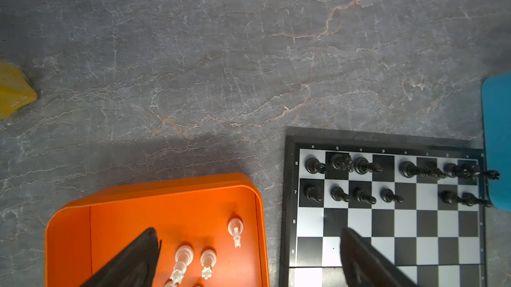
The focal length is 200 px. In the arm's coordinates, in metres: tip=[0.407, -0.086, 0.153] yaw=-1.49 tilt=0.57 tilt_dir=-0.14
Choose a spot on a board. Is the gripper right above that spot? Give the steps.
Board: pixel (427, 234)
Spot straight below the gripper: (231, 181)
Error right in the image ~ 0.250 m
Error up in the image ~ -0.067 m
Image right, in the arm's axes = (cos(yaw), sin(yaw)) = (cos(-1.49), sin(-1.49)) = (0.081, -0.997)
Image up, in the arm's axes = (-sin(yaw), cos(yaw)) = (0.997, 0.081)
Move = error right * image right + error up * image up = 0.250 * (0.081, -0.997) + (-0.067) * (0.997, 0.081) = (-0.047, -0.255) m
Target = tip + move = (0.407, -0.086) + (-0.047, -0.255) = (0.360, -0.341) m
Length of the move = sqrt((-0.047)**2 + (-0.255)**2) = 0.259 m
Lined up (within 0.02 m)? 0.259 >= 0.02, so no
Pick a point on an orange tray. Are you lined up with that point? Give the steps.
Orange tray: pixel (188, 208)
Spot straight below the gripper: (231, 181)
Error right in the image ~ -0.049 m
Error up in the image ~ -0.026 m
Image right, in the arm's axes = (cos(yaw), sin(yaw)) = (cos(-1.49), sin(-1.49)) = (0.081, -0.997)
Image up, in the arm's axes = (-sin(yaw), cos(yaw)) = (0.997, 0.081)
Move = error right * image right + error up * image up = -0.049 * (0.081, -0.997) + (-0.026) * (0.997, 0.081) = (-0.030, 0.047) m
Target = tip + move = (0.407, -0.086) + (-0.030, 0.047) = (0.377, -0.039) m
Length of the move = sqrt((-0.030)**2 + 0.047**2) = 0.056 m
Lined up (within 0.02 m)? 0.056 >= 0.02, so no
